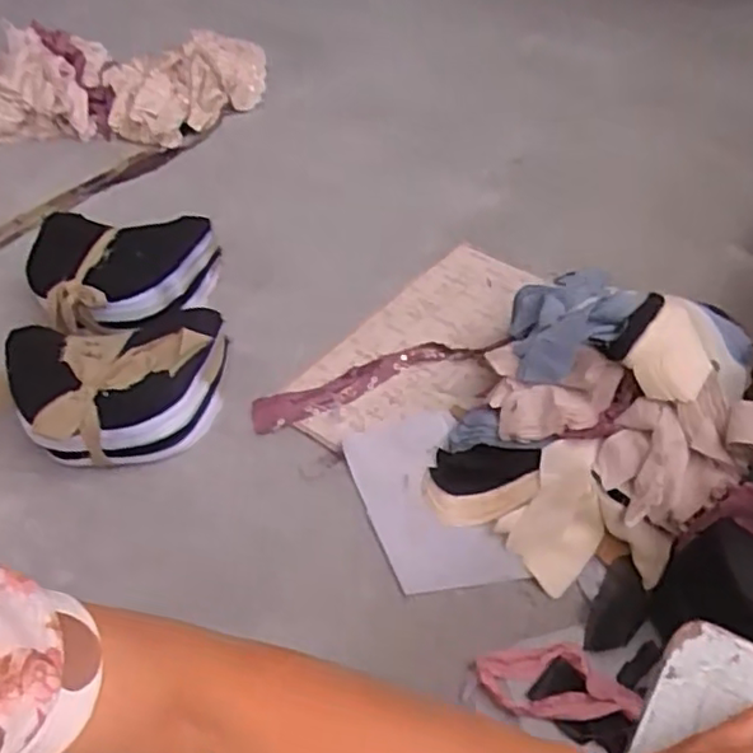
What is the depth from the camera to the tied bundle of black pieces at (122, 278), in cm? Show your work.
Edges: (25, 267), (218, 273)
Actual span parallel to the image plane ~ 31.6 cm
Span in the image = sqrt((218 - 25)**2 + (273 - 267)**2) = 193 px
Focal length ~ 770 px
Distance = focal length * actual span / span in the image = 770 * 31.6 / 193 = 126.1 cm
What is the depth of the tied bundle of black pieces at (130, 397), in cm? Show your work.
Edges: (8, 388), (225, 366)
Actual span parallel to the image plane ~ 30.9 cm
Span in the image = sqrt((225 - 8)**2 + (388 - 366)**2) = 218 px
Distance = focal length * actual span / span in the image = 770 * 30.9 / 218 = 109.1 cm
